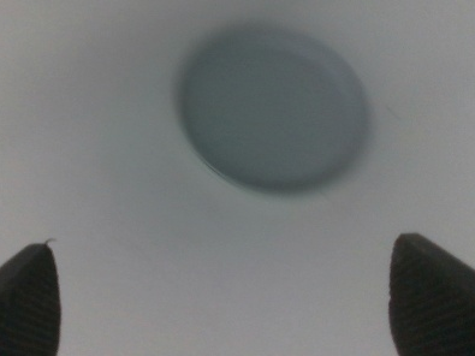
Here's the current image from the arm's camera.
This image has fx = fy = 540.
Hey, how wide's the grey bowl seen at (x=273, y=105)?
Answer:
Something like 19.0 centimetres.
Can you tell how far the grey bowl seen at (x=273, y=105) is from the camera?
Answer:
52.9 centimetres, roughly.
